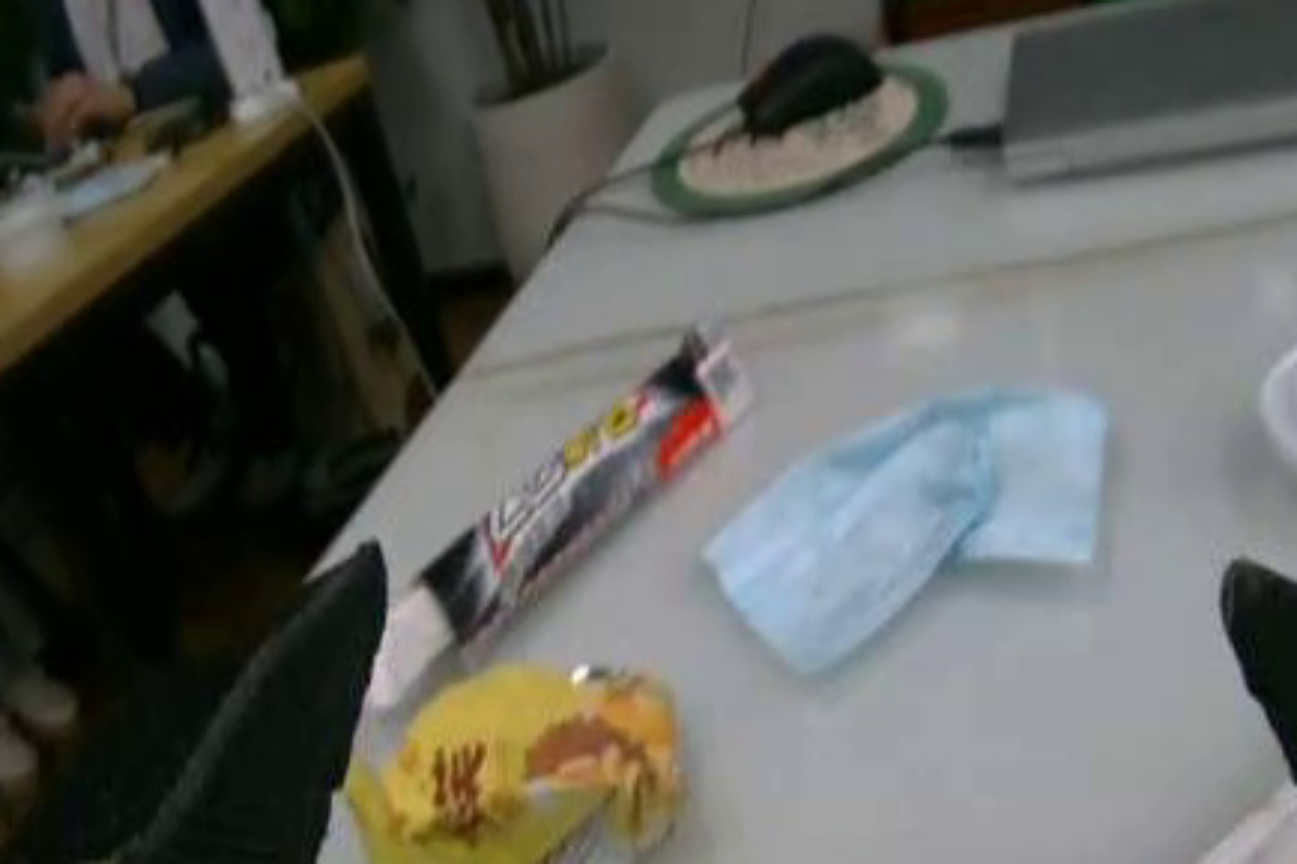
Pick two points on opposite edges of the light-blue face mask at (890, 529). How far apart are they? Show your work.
True span ≈ 14.4 cm
Edges: (728, 597), (1104, 442)
Apparent span = sqrt((1104 - 728)^2 + (597 - 442)^2) = 407 px
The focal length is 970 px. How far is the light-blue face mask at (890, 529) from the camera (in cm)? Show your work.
Distance from the camera = focal length * true span / apparent span = 970 * 14.4 / 407 = 34.3 cm
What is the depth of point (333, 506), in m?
1.932
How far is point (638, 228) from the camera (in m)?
0.655
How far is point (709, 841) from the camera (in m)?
0.296
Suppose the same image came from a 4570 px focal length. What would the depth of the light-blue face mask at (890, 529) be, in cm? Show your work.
Distance from the camera = focal length * true span / apparent span = 4570 * 14.4 / 407 = 161.7 cm
